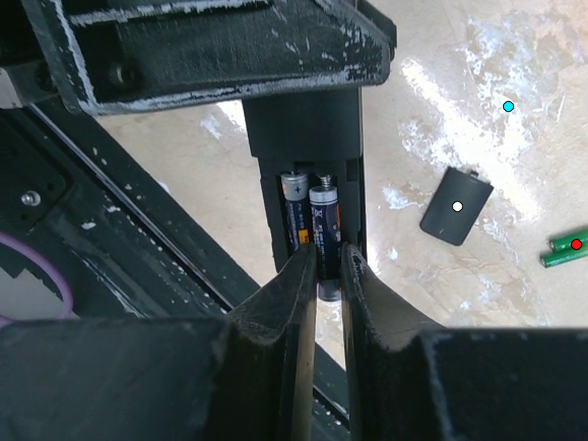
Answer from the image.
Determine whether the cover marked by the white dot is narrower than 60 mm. yes
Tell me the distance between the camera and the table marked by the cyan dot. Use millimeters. approx. 298 mm
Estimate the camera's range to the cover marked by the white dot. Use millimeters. approx. 314 mm
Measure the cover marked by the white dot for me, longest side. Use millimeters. approx. 59 mm
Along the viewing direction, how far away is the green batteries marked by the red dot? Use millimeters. approx. 309 mm
